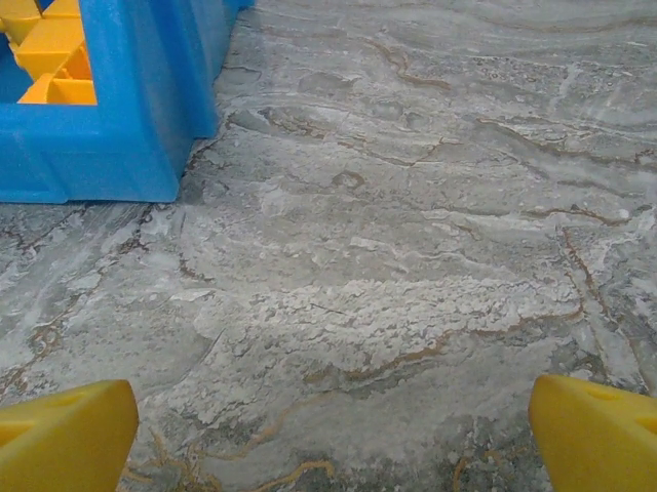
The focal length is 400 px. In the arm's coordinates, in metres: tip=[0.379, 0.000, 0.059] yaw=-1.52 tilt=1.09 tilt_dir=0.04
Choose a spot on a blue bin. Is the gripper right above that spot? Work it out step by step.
Blue bin: at (156, 51)
Where the gripper would land: (333, 436)
Gap right in the picture ≈ -0.059 m
Gap up in the picture ≈ 0.108 m
Picture right, in the arm's axes = (cos(yaw), sin(yaw)) = (cos(-1.52), sin(-1.52)) = (0.051, -0.999)
Picture up, in the arm's axes = (-sin(yaw), cos(yaw)) = (0.999, 0.051)
Move = gap right × picture right + gap up × picture up = -0.059 × (0.051, -0.999) + 0.108 × (0.999, 0.051) = (0.105, 0.064) m
New position = tip + move = (0.379, 0.000) + (0.105, 0.064) = (0.484, 0.064) m
Distance to move = √(0.105² + 0.064²) = 0.123 m
Lined up (within 0.02 m)? 0.123 ≥ 0.02, so no
